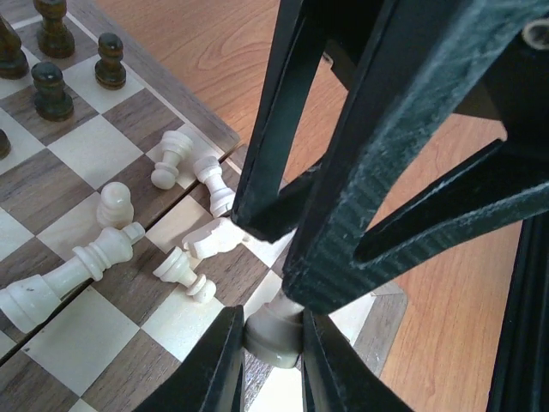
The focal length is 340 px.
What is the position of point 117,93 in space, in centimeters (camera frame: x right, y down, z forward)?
(-8.2, -6.0, 17.7)

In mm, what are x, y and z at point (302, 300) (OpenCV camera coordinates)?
(6, 20, 71)

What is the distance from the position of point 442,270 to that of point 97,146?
261 millimetres

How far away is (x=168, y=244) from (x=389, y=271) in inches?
4.48

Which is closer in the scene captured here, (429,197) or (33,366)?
(429,197)

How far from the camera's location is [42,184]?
145 millimetres

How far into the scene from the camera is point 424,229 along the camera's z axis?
7.0cm

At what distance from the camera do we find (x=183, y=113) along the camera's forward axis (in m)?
0.189

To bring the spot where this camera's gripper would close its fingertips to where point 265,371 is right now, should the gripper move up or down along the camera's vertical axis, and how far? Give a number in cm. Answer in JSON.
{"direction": "down", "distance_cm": 4.2}

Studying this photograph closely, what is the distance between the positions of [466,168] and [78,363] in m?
0.146

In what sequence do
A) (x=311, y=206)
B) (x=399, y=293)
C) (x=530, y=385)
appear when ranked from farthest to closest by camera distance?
(x=530, y=385) → (x=399, y=293) → (x=311, y=206)

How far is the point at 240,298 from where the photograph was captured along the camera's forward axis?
164mm

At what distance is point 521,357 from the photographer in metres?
0.265

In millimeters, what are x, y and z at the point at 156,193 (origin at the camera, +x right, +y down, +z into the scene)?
(-57, -7, 166)

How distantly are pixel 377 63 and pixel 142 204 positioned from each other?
13.3cm

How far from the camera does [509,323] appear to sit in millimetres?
284

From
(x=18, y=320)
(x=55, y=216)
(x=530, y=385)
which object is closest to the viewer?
(x=18, y=320)

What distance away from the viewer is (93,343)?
5.17 inches

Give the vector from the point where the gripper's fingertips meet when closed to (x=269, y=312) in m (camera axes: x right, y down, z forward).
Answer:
(-0.001, -0.008, -0.010)

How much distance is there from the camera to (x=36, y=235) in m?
0.137

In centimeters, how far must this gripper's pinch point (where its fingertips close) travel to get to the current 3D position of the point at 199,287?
6.0

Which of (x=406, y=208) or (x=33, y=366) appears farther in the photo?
(x=33, y=366)

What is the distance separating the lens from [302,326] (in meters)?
0.085

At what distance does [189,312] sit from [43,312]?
0.056 metres

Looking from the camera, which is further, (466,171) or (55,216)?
(55,216)

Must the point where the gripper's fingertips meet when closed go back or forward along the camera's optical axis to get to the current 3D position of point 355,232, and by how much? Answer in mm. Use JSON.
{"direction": "back", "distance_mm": 31}

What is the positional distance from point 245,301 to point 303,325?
0.083 metres
